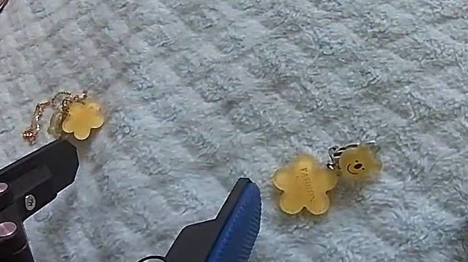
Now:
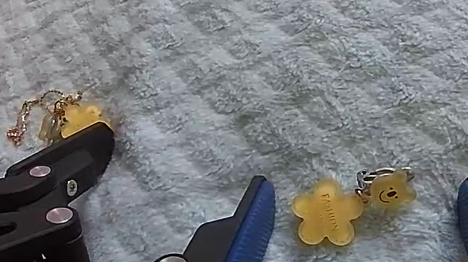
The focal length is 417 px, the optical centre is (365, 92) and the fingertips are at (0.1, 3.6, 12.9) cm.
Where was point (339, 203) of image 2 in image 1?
[316, 176]
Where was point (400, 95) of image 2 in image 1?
[369, 77]
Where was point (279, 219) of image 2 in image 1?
[263, 191]
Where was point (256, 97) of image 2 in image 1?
[240, 85]
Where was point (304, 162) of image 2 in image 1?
[283, 139]
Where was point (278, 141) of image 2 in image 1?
[259, 121]
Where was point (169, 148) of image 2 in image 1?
[166, 136]
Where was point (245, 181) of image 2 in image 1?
[232, 160]
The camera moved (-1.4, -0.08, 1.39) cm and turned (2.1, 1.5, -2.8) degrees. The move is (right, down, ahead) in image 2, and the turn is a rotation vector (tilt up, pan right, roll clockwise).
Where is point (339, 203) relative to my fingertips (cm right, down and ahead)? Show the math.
In image 1: (316, 176)
Lens distortion: small
With the camera's turn undone = (316, 176) rotated by (-2.1, -1.5, 2.8) degrees = (300, 190)
Parallax in x = 300 - 339 = -39 px
Pixels from centre = 300 - 365 = -65 px
Depth = (focal length * move right - pixels from centre * move ahead) / parallax = (417 * (-1.4) - (-65) * 1.39) / (-39) = (-583.8 - (-90.35)) / (-39) = -493.45 / (-39) = 12.7 cm
Right of the camera = (x - centre x) * depth / focal length = (339 - 365) * 12.7 / 417 = -0.8 cm
Down from the camera = (y - centre y) * depth / focal length = (203 - 92) * 12.7 / 417 = 3.4 cm
From the fingertips = (right, down, depth) - fingertips = (-0.8, 3.4, 12.7) - (0.1, 3.6, 12.9) = (-0.9, -0.2, -0.2) cm
Between the fingers? yes
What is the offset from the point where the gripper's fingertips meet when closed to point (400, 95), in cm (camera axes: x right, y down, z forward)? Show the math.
In image 1: (369, 77)
Lens distortion: small
With the camera's turn undone = (369, 77) rotated by (-2.1, -1.5, 2.8) degrees = (358, 92)
Parallax in x = 358 - 400 = -42 px
Pixels from centre = 358 - 365 = -7 px
Depth = (focal length * move right - pixels from centre * move ahead) / parallax = (417 * (-1.4) - (-7) * 1.39) / (-42) = (-583.8 - (-9.73)) / (-42) = -574.07 / (-42) = 13.7 cm
Right of the camera = (x - centre x) * depth / focal length = (400 - 365) * 13.7 / 417 = 1.1 cm
Down from the camera = (y - centre y) * depth / focal length = (95 - 92) * 13.7 / 417 = 0.1 cm
From the fingertips = (right, down, depth) - fingertips = (1.1, 0.1, 13.7) - (0.1, 3.6, 12.9) = (1.0, -3.5, 0.8) cm
Between the fingers? no
